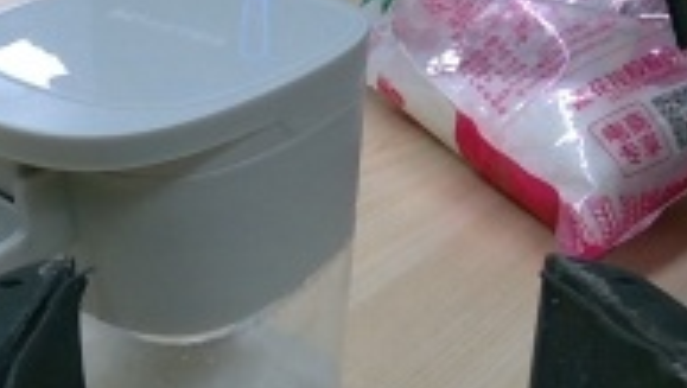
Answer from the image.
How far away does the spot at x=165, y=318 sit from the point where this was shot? Approx. 14.2 centimetres
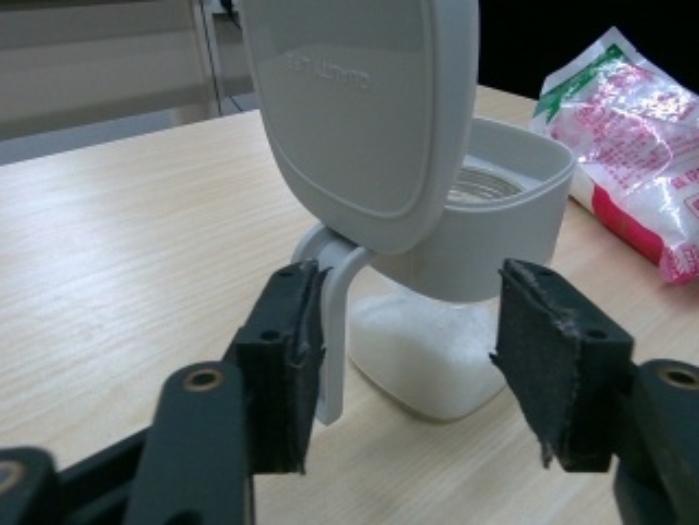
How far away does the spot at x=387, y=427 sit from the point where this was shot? Approx. 19.6 centimetres
